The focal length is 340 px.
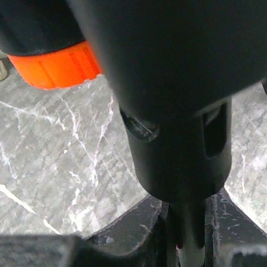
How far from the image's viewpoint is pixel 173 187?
0.281 feet

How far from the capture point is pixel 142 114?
0.060 meters

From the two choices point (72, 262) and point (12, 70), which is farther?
point (12, 70)

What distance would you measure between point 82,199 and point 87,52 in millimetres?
302

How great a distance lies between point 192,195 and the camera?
3.46 inches

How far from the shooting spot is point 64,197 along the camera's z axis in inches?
14.50

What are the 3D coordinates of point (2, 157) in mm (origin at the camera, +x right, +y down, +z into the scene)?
(-142, 27, 415)

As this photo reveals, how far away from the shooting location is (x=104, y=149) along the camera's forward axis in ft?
1.292

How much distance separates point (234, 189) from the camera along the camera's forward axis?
0.333 m

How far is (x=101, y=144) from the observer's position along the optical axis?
40.0 centimetres

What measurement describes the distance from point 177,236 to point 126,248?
0.044 metres

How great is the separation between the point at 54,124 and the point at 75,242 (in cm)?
39.8

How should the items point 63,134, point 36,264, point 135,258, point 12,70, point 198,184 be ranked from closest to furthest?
1. point 36,264
2. point 135,258
3. point 198,184
4. point 63,134
5. point 12,70

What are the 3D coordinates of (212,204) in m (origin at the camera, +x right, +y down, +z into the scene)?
(0.024, 0.021, 0.098)

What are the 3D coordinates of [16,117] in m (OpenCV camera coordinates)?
(-0.137, -0.020, 0.448)

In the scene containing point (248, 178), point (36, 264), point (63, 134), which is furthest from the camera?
point (63, 134)

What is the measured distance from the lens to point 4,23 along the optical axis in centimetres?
7.2

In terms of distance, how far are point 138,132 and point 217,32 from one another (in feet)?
0.108

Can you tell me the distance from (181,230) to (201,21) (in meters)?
0.075

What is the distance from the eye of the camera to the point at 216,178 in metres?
0.086

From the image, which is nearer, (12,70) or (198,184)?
(198,184)

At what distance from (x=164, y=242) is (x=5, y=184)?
332 mm
